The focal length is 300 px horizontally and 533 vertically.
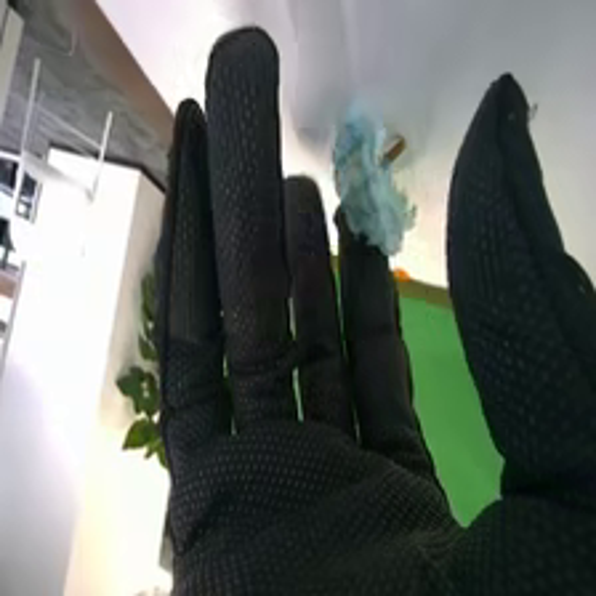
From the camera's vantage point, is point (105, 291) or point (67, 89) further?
point (105, 291)

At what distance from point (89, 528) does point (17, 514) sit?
568 mm

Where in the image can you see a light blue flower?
(373, 182)

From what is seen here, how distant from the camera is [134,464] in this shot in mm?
2892

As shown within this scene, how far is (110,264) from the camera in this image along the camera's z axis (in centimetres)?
267.1

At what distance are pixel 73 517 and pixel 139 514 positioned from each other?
64.5cm

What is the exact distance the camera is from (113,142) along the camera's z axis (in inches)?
97.48

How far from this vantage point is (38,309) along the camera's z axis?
8.864 feet

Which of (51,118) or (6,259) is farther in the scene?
(6,259)

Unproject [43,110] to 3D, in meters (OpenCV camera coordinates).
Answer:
(-1.959, -0.796, 2.270)

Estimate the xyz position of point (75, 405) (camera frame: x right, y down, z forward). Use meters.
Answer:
(-1.935, 0.530, 2.559)

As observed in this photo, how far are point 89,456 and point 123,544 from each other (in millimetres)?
710

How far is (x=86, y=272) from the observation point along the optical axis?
8.816ft

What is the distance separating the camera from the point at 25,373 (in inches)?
104.26

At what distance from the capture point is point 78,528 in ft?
8.10

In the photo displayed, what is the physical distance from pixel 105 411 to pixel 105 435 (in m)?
0.12

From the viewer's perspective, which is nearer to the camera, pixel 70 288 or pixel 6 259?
pixel 70 288

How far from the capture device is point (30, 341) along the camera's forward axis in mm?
2676
